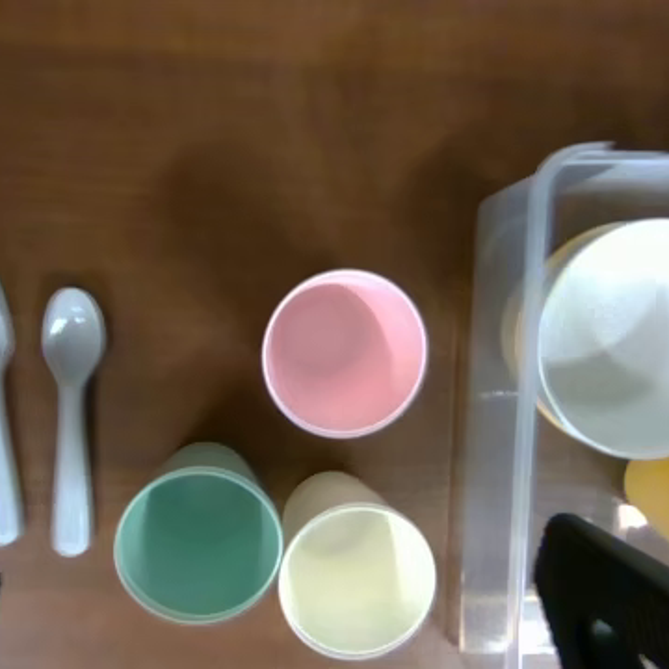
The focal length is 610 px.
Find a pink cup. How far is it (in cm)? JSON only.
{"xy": [346, 333], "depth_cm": 32.0}
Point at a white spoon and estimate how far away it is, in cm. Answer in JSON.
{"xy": [73, 322], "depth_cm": 34.6}
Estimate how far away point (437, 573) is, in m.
0.381
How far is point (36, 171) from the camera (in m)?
0.343
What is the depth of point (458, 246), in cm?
36.0
